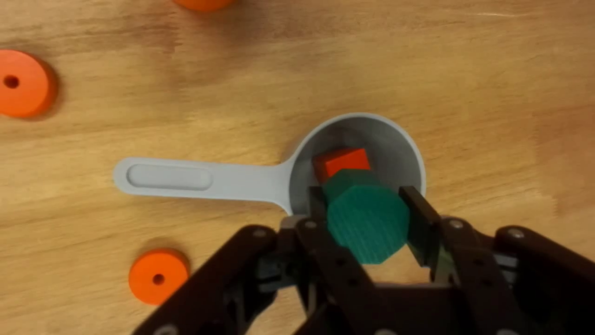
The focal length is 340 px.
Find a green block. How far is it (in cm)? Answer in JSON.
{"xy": [367, 218], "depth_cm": 15.1}
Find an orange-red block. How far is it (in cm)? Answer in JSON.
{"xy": [348, 161], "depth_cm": 21.5}
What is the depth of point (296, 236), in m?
0.121
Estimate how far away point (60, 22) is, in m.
0.200
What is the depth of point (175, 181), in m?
0.172
